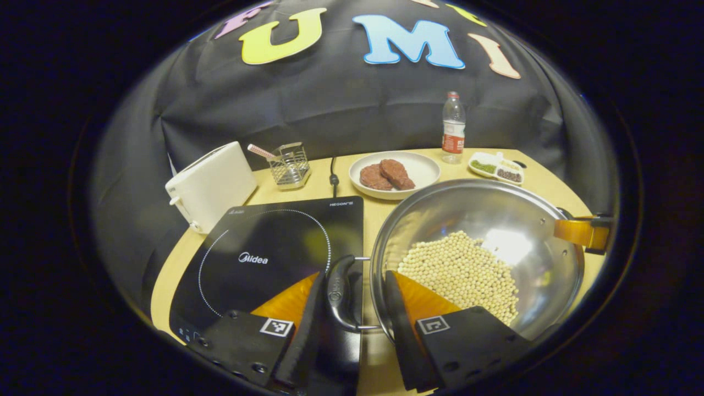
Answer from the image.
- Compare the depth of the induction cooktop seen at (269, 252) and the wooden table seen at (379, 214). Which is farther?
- the wooden table
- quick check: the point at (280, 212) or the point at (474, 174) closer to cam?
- the point at (280, 212)
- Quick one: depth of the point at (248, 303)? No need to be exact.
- about 131 mm
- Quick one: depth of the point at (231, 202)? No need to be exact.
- about 365 mm
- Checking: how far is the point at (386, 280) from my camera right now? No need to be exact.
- about 129 mm
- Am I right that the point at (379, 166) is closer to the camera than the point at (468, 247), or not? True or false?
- false
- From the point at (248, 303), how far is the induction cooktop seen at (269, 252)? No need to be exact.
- about 82 mm
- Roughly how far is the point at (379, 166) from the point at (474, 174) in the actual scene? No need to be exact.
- about 261 mm
